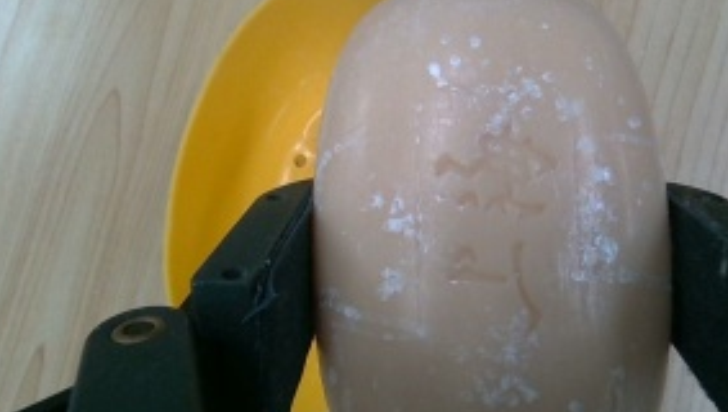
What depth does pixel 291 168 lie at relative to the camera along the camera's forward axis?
0.659ft

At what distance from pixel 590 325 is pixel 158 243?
181 mm

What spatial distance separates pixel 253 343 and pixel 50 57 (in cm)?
21.2

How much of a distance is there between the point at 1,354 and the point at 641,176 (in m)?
0.234

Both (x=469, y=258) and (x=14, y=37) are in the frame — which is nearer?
(x=469, y=258)

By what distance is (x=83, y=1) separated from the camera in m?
0.235

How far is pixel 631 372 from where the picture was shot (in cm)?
7.0

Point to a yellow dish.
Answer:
(237,145)

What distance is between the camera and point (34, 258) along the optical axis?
8.81 inches

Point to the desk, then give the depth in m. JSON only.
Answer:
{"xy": [14, 57], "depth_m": 0.237}

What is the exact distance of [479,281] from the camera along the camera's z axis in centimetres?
6.8

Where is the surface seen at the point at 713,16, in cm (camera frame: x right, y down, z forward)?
(12.9, -7.0, 19.3)

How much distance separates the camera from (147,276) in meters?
0.215

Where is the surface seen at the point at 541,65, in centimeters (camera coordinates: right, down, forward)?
(2.4, -1.9, 7.3)

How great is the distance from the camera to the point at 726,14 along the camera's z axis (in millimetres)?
192

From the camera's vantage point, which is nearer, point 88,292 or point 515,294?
point 515,294

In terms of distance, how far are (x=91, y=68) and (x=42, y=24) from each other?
2.9 cm

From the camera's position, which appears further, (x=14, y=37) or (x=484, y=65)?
(x=14, y=37)

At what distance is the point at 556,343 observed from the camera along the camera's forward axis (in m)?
0.067
